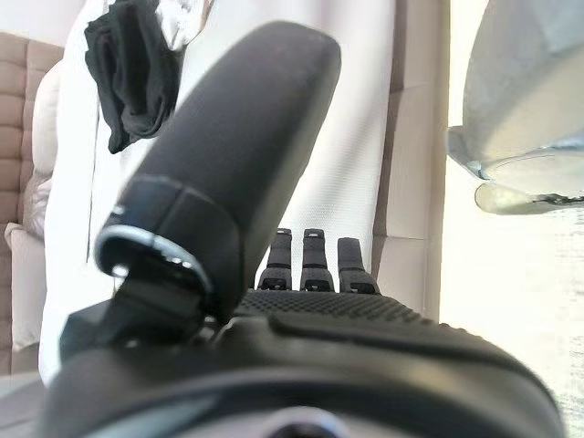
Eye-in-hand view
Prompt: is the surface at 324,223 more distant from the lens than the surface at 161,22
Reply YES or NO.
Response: NO

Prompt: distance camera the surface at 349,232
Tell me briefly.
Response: About 403 mm.

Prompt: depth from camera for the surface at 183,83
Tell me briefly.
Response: Maybe 495 mm.

